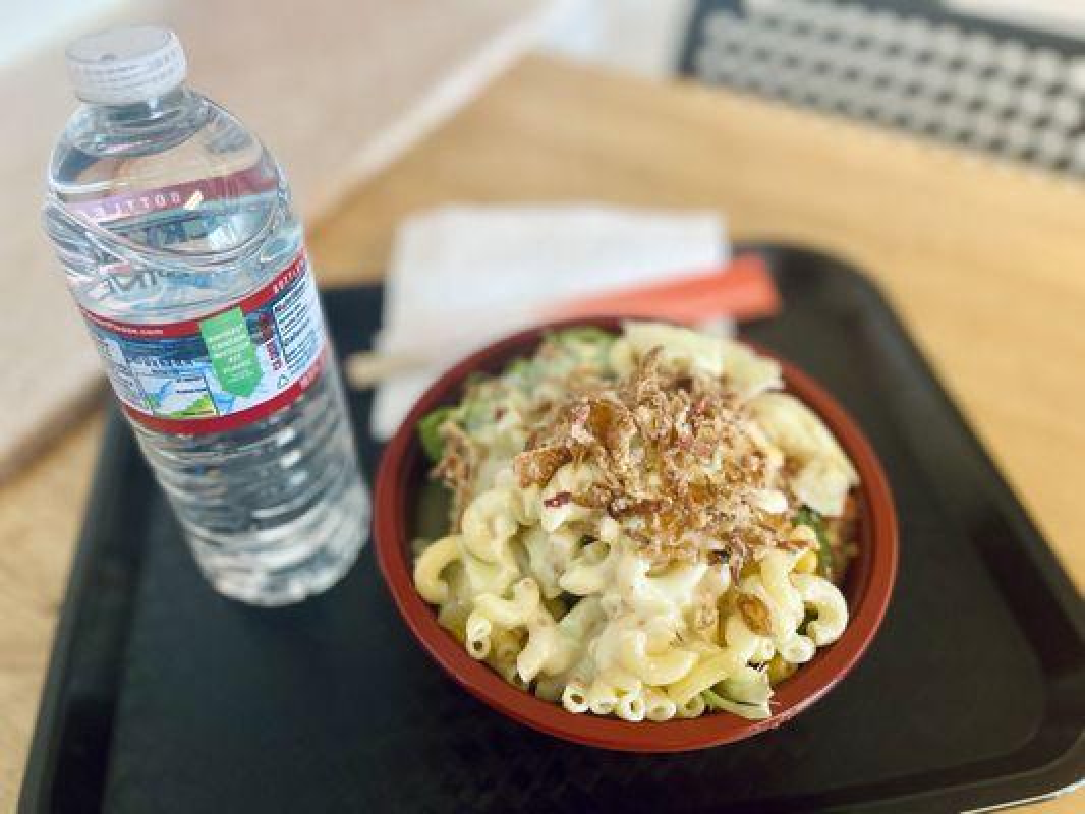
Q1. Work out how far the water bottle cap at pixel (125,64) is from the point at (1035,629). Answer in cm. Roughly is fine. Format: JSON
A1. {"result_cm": 33}

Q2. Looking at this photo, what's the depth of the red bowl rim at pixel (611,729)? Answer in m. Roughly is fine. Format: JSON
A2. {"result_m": 0.36}

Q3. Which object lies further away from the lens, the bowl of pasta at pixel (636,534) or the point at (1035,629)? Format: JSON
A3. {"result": "point at (1035,629)"}

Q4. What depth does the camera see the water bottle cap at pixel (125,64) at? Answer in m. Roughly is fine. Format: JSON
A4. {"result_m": 0.35}

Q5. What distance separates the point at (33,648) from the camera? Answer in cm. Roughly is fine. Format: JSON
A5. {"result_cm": 45}

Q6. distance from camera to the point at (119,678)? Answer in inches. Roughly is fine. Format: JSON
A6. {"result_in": 17}

